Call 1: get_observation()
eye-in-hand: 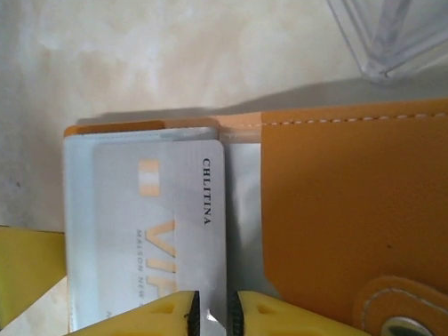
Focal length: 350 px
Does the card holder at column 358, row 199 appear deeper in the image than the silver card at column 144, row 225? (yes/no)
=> no
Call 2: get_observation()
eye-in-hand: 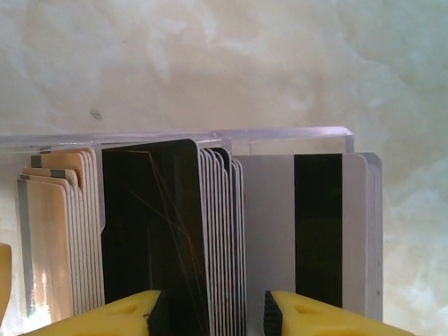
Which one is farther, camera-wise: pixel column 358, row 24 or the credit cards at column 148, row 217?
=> pixel column 358, row 24
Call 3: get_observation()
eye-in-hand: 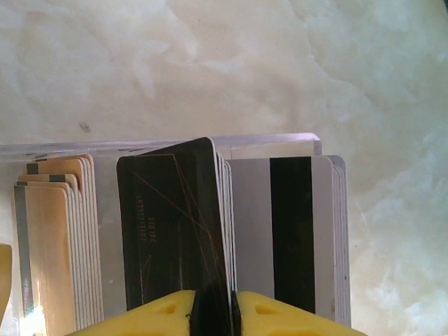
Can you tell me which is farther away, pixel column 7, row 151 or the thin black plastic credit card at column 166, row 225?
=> pixel column 7, row 151
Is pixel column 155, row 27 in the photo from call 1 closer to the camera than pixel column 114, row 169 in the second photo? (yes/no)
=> no
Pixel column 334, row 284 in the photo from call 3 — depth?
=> 97 millimetres
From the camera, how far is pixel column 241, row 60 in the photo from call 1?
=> 100 millimetres
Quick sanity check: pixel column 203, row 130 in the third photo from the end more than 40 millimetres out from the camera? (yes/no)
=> yes
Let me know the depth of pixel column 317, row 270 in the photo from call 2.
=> 91 millimetres
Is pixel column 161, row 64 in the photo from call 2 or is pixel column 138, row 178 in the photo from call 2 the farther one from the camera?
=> pixel column 161, row 64 in the photo from call 2
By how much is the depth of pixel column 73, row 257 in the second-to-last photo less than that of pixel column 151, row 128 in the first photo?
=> 36 millimetres
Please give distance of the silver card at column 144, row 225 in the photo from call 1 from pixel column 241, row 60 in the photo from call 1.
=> 58 millimetres
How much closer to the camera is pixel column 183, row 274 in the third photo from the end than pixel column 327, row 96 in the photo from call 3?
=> 83 millimetres
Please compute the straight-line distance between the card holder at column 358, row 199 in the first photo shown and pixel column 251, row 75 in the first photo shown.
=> 46 millimetres
